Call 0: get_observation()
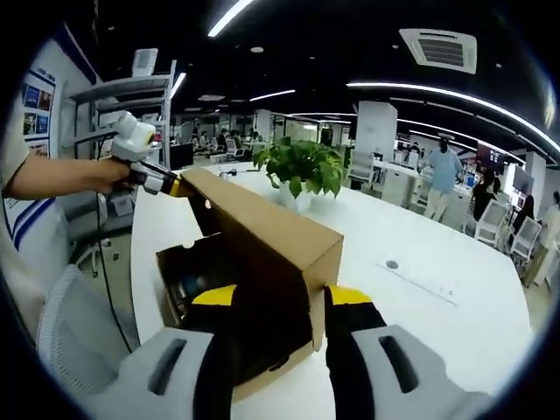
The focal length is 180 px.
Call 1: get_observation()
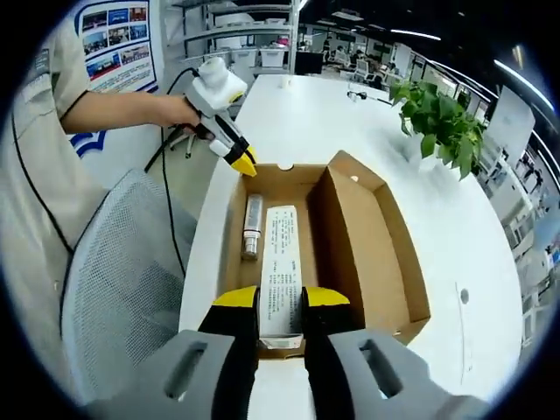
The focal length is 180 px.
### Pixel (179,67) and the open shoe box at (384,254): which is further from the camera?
pixel (179,67)

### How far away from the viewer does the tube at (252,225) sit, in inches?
11.9 inches

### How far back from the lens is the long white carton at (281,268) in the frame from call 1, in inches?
4.7 inches

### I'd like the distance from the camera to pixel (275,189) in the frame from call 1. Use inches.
13.9 inches

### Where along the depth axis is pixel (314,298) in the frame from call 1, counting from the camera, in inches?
3.6 inches

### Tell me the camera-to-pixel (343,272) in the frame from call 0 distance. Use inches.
16.4 inches

